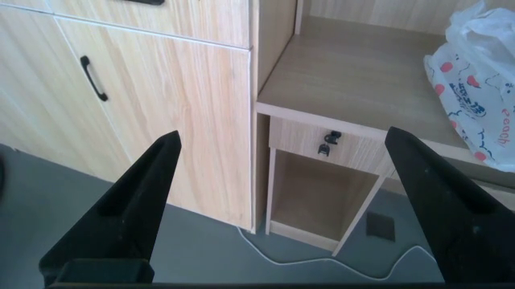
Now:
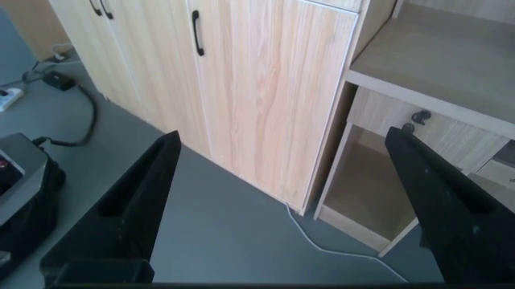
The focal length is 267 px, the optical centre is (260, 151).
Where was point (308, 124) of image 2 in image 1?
[233, 154]
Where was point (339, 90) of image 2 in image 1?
[253, 121]
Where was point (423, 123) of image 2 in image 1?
[335, 142]
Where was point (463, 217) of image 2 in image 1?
on the gripper
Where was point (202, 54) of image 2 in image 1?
[105, 99]
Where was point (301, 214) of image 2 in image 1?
[253, 233]
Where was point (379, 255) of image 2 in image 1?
[332, 255]
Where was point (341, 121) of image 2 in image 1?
[267, 144]
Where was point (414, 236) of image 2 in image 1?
[360, 228]
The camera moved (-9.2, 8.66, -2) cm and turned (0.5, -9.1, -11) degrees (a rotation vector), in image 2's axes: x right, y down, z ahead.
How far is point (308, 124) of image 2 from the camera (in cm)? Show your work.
Match in image 1: (233, 154)
Lens distortion: small
Without the rotation = (233, 154) rotated by (-0.5, 9.1, 11) degrees = (275, 155)
Disparity in x = 275 - 308 = -33 px
Pixels from centre = 275 - 260 = 15 px
Depth = (focal length * move right - pixels from centre * move ahead) / disparity = (267 * (-9.2) - 15 * (-2)) / (-33) = (-2456.4 - (-30)) / (-33) = -2426.4 / (-33) = 73.5 cm
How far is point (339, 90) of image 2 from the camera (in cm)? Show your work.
Match in image 1: (253, 121)
Lens distortion: small
Without the rotation = (253, 121) rotated by (-0.5, 9.1, 11) degrees = (301, 126)
Disparity in x = 301 - 339 = -38 px
Pixels from centre = 301 - 260 = 41 px
Depth = (focal length * move right - pixels from centre * move ahead) / disparity = (267 * (-9.2) - 41 * (-2)) / (-38) = (-2456.4 - (-82)) / (-38) = -2374.4 / (-38) = 62.5 cm
